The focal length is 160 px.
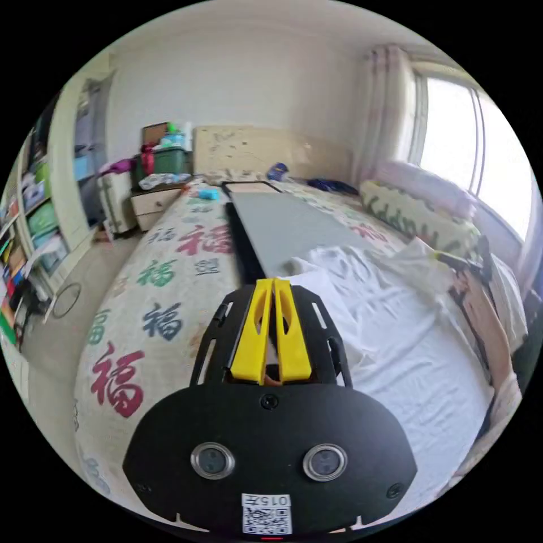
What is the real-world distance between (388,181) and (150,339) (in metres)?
2.414

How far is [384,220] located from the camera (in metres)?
1.442

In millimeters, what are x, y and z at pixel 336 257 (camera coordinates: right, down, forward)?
(249, -79, 602)

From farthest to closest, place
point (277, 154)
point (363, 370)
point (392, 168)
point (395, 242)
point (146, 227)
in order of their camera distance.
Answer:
point (277, 154), point (146, 227), point (392, 168), point (395, 242), point (363, 370)

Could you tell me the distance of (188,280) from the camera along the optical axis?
18.23 inches

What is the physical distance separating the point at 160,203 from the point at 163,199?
0.231ft

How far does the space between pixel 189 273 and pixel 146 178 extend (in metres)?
2.202

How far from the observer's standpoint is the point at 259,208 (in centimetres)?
105.1

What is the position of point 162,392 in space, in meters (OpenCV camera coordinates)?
(-0.220, 0.226, 0.213)

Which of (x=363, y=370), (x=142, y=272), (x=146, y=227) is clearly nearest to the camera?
(x=363, y=370)

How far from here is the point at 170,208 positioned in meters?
1.015

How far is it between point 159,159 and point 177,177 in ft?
1.448

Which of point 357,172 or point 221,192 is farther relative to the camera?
point 357,172

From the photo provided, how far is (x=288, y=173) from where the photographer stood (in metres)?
2.542

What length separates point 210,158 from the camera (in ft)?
6.614

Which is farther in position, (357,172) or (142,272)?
(357,172)

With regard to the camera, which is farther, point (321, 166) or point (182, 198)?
point (321, 166)

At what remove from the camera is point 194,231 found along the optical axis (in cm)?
72.8

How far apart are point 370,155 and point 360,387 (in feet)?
10.892

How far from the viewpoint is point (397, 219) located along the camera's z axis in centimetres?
127.1

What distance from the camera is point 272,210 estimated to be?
3.445 ft

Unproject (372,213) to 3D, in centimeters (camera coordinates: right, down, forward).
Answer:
(114.8, -74.0, 156.7)

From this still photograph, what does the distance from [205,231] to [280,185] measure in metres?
1.715
